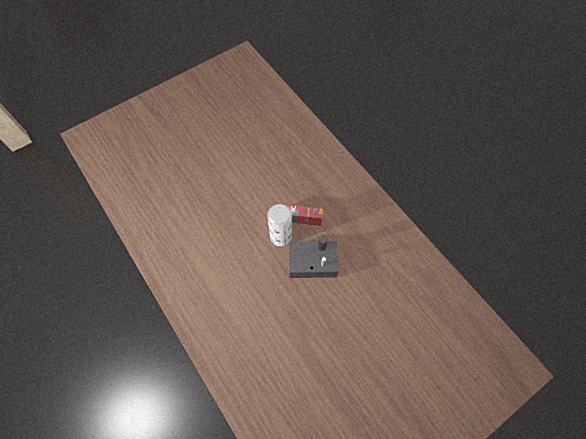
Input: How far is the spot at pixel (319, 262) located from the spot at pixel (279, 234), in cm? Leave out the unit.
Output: 11
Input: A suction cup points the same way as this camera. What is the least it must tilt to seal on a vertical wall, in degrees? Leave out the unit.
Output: 65
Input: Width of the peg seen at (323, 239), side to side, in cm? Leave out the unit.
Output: 2
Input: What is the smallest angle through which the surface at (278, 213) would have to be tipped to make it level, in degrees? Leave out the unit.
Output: 0
